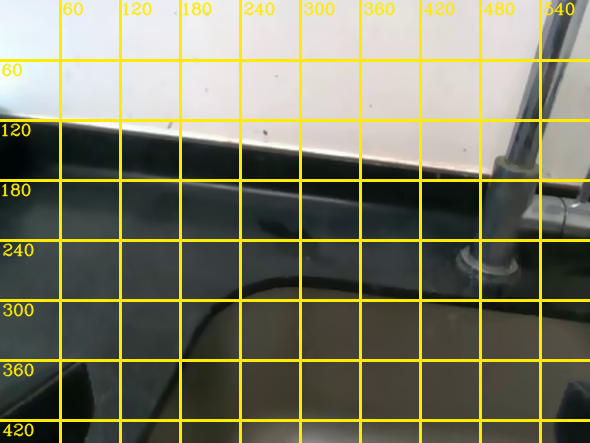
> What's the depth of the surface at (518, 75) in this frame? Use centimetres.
approximately 43.9 cm
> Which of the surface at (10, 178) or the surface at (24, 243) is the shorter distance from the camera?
the surface at (24, 243)
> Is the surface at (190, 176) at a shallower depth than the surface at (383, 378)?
no
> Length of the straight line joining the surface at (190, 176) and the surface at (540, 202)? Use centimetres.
approximately 33.8 cm
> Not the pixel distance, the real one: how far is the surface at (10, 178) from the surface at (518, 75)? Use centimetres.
approximately 50.7 cm
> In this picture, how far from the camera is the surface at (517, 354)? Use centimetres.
approximately 39.1 cm
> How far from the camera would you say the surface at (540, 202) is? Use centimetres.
approximately 38.3 cm
